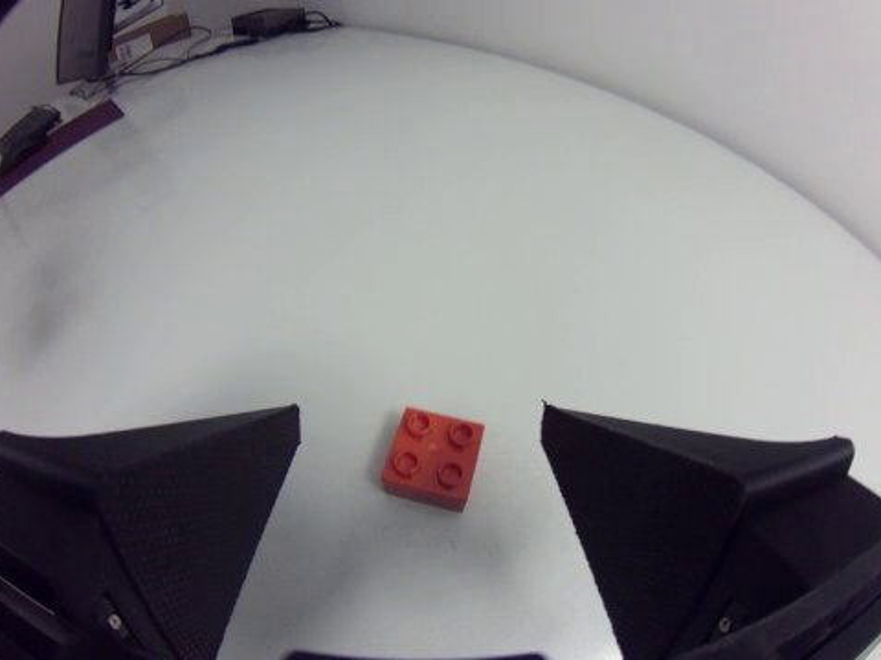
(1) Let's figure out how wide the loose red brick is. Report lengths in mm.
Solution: 32 mm
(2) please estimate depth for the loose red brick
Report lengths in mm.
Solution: 145 mm
